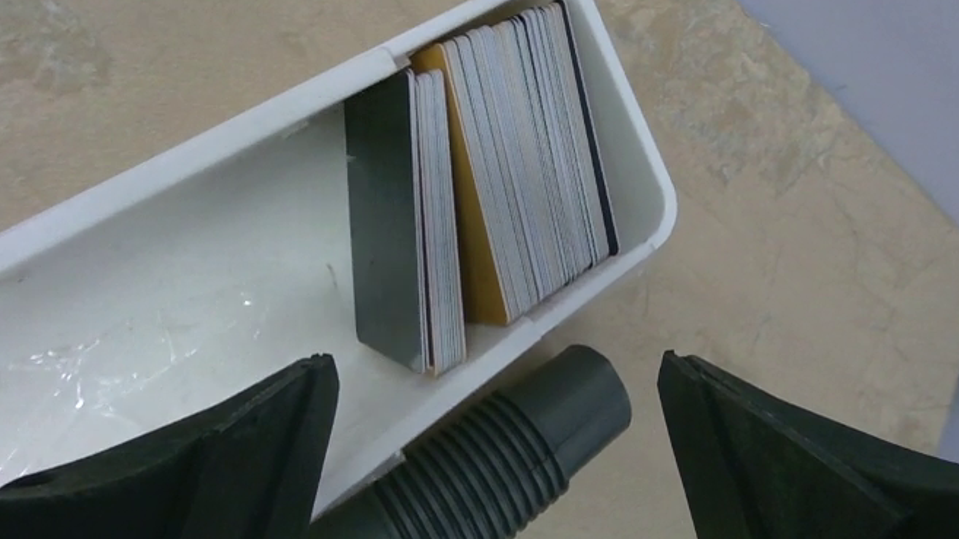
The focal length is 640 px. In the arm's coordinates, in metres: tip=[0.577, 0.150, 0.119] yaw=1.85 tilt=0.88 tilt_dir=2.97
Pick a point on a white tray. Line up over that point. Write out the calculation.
White tray: at (107, 317)
Going straight down, the gripper lands at: (432, 352)
Error right in the image ≈ -0.084 m
Error up in the image ≈ 0.009 m
Image right, in the arm's axes = (cos(yaw), sin(yaw)) = (cos(1.85), sin(1.85)) = (-0.276, 0.961)
Image up, in the arm's axes = (-sin(yaw), cos(yaw)) = (-0.961, -0.276)
Move = error right · image right + error up · image up = -0.084 · (-0.276, 0.961) + 0.009 · (-0.961, -0.276) = (0.015, -0.083) m
Target = tip + move = (0.577, 0.150) + (0.015, -0.083) = (0.592, 0.067) m
Length of the move = √(0.015² + (-0.083)²) = 0.084 m
Lined up before the move (within 0.02 m)? 0.084 ≥ 0.02, so no
